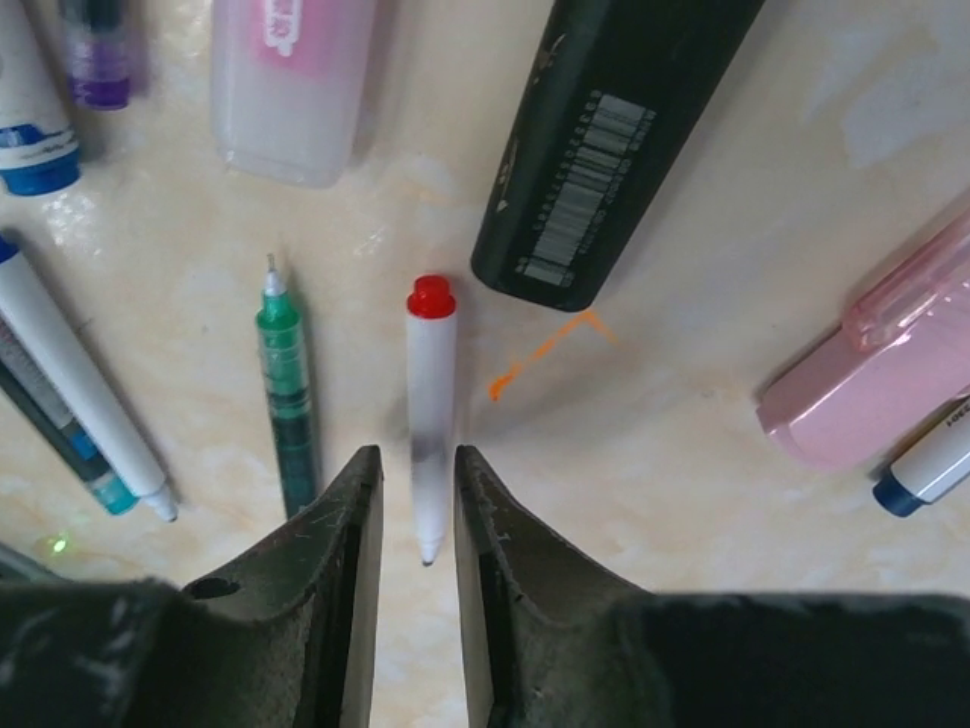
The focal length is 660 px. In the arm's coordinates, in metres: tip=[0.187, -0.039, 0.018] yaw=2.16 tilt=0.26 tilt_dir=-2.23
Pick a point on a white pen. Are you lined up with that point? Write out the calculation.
White pen: at (431, 395)
Going straight down, the gripper lands at: (419, 458)
Error right in the picture ≈ 0.003 m
Error up in the picture ≈ 0.019 m
Picture right, in the arm's axes = (cos(yaw), sin(yaw)) = (cos(2.16), sin(2.16)) = (-0.556, 0.831)
Picture up, in the arm's axes = (-sin(yaw), cos(yaw)) = (-0.831, -0.556)
Move = error right × picture right + error up × picture up = 0.003 × (-0.556, 0.831) + 0.019 × (-0.831, -0.556) = (-0.017, -0.008) m
Target = tip + move = (0.187, -0.039) + (-0.017, -0.008) = (0.170, -0.047) m
Distance to move = √((-0.017)² + (-0.008)²) = 0.019 m
Lined up (within 0.02 m)? 0.019 < 0.02, so yes
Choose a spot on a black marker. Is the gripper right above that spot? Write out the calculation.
Black marker: at (597, 137)
Going straight down, the gripper lands at: (419, 458)
Error right in the picture ≈ 0.028 m
Error up in the picture ≈ 0.075 m
Picture right, in the arm's axes = (cos(yaw), sin(yaw)) = (cos(2.16), sin(2.16)) = (-0.556, 0.831)
Picture up, in the arm's axes = (-sin(yaw), cos(yaw)) = (-0.831, -0.556)
Move = error right × picture right + error up × picture up = 0.028 × (-0.556, 0.831) + 0.075 × (-0.831, -0.556) = (-0.078, -0.018) m
Target = tip + move = (0.187, -0.039) + (-0.078, -0.018) = (0.109, -0.057) m
Distance to move = √((-0.078)² + (-0.018)²) = 0.080 m
Lined up (within 0.02 m)? 0.080 ≥ 0.02, so no
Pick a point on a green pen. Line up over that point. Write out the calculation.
Green pen: at (285, 398)
Going straight down, the gripper lands at: (419, 458)
Error right in the picture ≈ -0.030 m
Error up in the picture ≈ 0.015 m
Picture right, in the arm's axes = (cos(yaw), sin(yaw)) = (cos(2.16), sin(2.16)) = (-0.556, 0.831)
Picture up, in the arm's axes = (-sin(yaw), cos(yaw)) = (-0.831, -0.556)
Move = error right × picture right + error up × picture up = -0.030 × (-0.556, 0.831) + 0.015 × (-0.831, -0.556) = (0.004, -0.033) m
Target = tip + move = (0.187, -0.039) + (0.004, -0.033) = (0.191, -0.072) m
Distance to move = √(0.004² + (-0.033)²) = 0.033 m
Already lined up (within 0.02 m)? 0.033 ≥ 0.02, so no
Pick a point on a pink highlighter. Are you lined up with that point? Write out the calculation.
Pink highlighter: at (954, 357)
Going straight down, the gripper lands at: (419, 458)
Error right in the picture ≈ 0.096 m
Error up in the picture ≈ 0.039 m
Picture right, in the arm's axes = (cos(yaw), sin(yaw)) = (cos(2.16), sin(2.16)) = (-0.556, 0.831)
Picture up, in the arm's axes = (-sin(yaw), cos(yaw)) = (-0.831, -0.556)
Move = error right × picture right + error up × picture up = 0.096 × (-0.556, 0.831) + 0.039 × (-0.831, -0.556) = (-0.086, 0.058) m
Target = tip + move = (0.187, -0.039) + (-0.086, 0.058) = (0.101, 0.019) m
Distance to move = √((-0.086)² + 0.058²) = 0.104 m
Lined up (within 0.02 m)? 0.104 ≥ 0.02, so no
